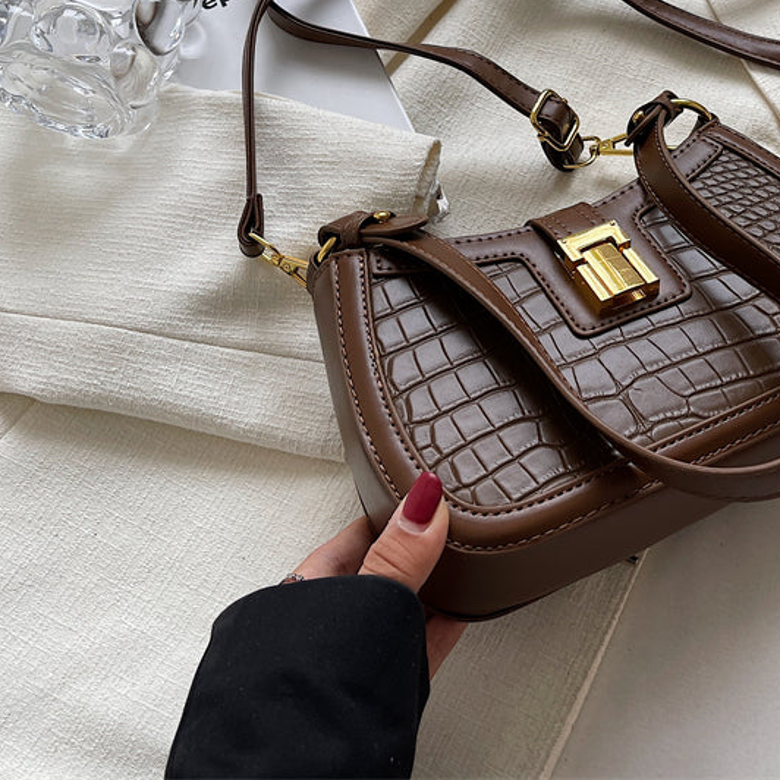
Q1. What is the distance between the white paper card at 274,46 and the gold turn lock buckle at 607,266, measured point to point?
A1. 8.1 inches

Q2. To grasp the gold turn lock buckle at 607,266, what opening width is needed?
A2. 1.0 inches

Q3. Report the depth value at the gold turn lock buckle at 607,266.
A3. 22.7 inches

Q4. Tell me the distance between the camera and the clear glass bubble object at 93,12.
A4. 25.7 inches

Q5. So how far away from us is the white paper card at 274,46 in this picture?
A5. 27.2 inches

